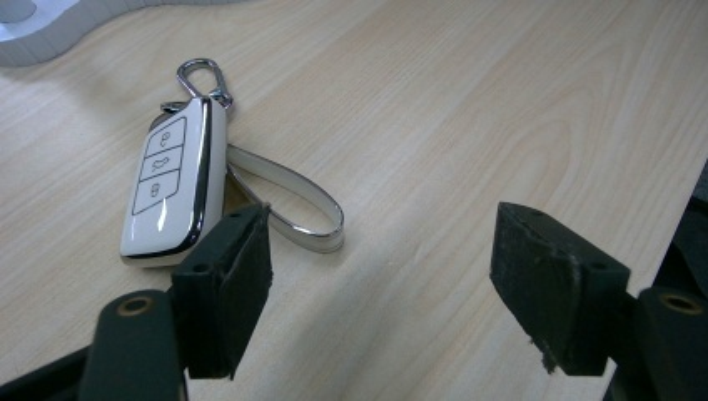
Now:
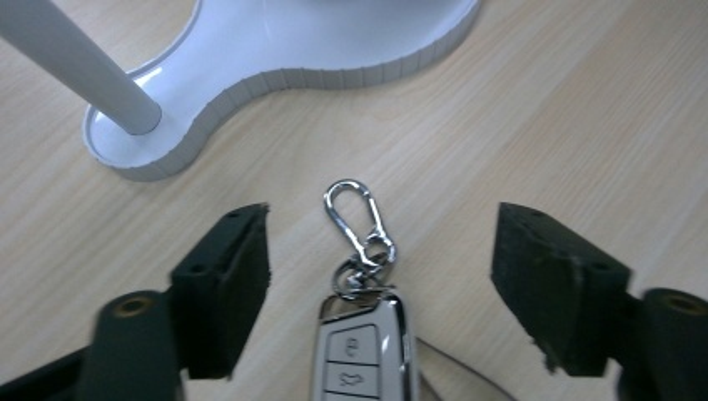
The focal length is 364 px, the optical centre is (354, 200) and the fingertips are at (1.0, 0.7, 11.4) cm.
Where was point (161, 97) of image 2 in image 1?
out of view
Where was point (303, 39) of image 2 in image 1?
out of view
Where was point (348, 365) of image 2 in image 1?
[160, 153]
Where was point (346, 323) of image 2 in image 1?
[164, 123]
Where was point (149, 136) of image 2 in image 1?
[21, 23]
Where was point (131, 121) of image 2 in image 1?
out of view
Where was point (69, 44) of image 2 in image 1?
out of view
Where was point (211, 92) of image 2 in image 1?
out of view
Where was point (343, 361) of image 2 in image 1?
[156, 152]
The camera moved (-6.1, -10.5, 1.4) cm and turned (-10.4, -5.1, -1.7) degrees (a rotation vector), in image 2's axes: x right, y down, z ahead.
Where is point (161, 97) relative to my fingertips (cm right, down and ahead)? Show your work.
Match in image 1: out of view, so can't triangulate
Estimated depth ≈ 18.3 cm
Right of the camera = (x - centre x) · depth / focal length = (161 - 354) · 18.3 / 364 = -9.7 cm
Down from the camera = (y - centre y) · depth / focal length = (97 - 200) · 18.3 / 364 = -5.2 cm
Offset = (right, down, depth) - fingertips = (-9.7, -5.2, 18.3) - (1.0, 0.7, 11.4) = (-10.7, -5.9, 6.9) cm
Between the fingers? no
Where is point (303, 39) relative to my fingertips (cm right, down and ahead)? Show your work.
Match in image 1: out of view, so can't triangulate
Estimated depth ≈ 18.8 cm
Right of the camera = (x - centre x) · depth / focal length = (303 - 354) · 18.8 / 364 = -2.6 cm
Down from the camera = (y - centre y) · depth / focal length = (39 - 200) · 18.8 / 364 = -8.3 cm
Offset = (right, down, depth) - fingertips = (-2.6, -8.3, 18.8) - (1.0, 0.7, 11.4) = (-3.6, -9.0, 7.4) cm
Between the fingers? no
